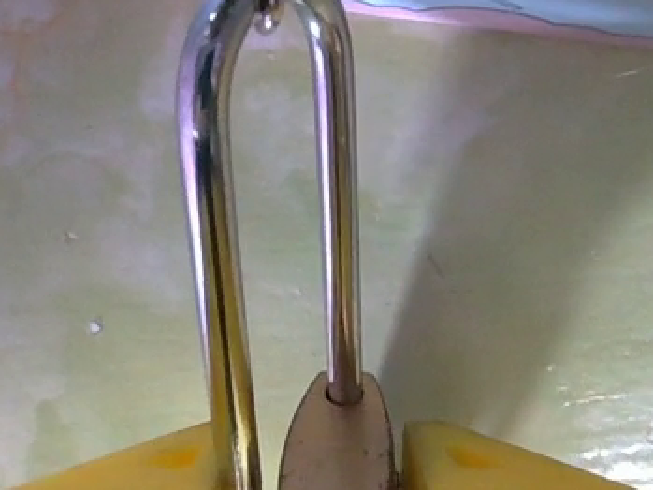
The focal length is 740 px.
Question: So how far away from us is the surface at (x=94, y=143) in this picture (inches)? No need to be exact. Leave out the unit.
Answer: 4

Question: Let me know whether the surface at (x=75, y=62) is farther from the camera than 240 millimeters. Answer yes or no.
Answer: No.

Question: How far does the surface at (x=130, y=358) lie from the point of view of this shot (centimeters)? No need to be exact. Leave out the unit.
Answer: 11

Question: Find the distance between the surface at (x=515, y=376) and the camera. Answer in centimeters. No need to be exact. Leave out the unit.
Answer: 11

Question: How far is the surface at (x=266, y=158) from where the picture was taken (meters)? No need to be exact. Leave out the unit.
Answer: 0.11

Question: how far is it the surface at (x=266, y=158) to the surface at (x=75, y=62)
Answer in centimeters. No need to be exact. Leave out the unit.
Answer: 3

